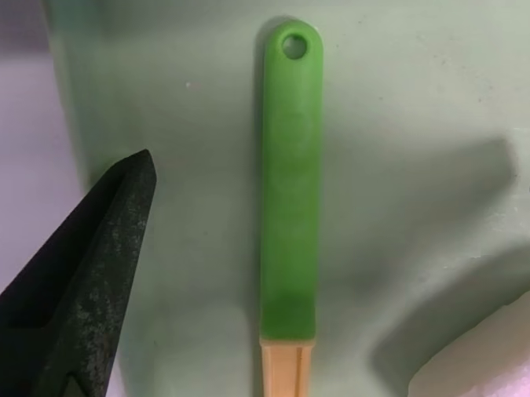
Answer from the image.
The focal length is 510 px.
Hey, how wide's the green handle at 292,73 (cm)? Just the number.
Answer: 1.5
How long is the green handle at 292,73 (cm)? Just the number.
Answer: 8.1
